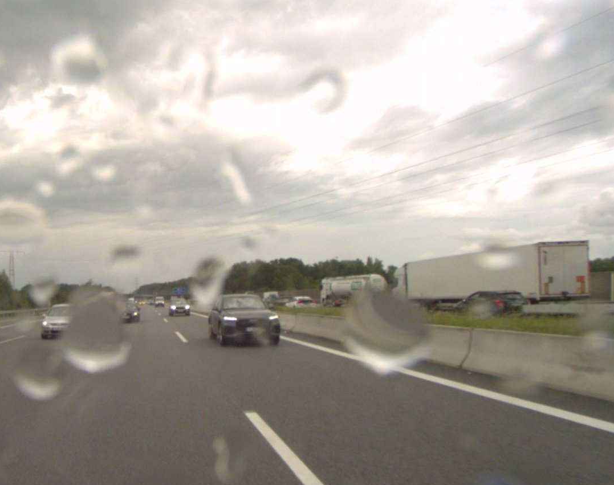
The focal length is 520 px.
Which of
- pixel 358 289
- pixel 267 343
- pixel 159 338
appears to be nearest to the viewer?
pixel 267 343

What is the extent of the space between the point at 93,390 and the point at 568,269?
2684 centimetres

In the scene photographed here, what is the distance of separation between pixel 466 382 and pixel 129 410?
6.28 meters

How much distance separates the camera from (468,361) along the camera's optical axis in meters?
11.3

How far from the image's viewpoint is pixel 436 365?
12.2 meters

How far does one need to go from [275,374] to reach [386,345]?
4.32 meters

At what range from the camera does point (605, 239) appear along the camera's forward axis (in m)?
31.0

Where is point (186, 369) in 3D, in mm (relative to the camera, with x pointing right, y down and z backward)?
(-2806, 2915, -11642)

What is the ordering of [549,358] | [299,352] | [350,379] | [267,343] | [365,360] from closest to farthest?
[549,358], [350,379], [365,360], [299,352], [267,343]

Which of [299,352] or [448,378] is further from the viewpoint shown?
[299,352]

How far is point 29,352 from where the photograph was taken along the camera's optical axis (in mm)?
14760

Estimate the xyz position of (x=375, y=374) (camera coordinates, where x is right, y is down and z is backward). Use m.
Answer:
(1.23, 2.73, -11.28)

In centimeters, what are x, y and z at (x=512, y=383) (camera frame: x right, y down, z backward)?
(321, 242, -993)

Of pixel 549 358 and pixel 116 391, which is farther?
pixel 549 358

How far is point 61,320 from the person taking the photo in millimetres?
19782

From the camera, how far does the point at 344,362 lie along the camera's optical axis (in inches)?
515

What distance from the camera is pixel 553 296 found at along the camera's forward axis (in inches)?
1192

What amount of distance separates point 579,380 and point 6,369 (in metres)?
11.2

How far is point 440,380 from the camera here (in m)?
10.7

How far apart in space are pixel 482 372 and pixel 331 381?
8.77 ft

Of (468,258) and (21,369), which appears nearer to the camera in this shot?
(21,369)

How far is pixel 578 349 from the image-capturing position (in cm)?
897

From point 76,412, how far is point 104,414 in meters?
0.48
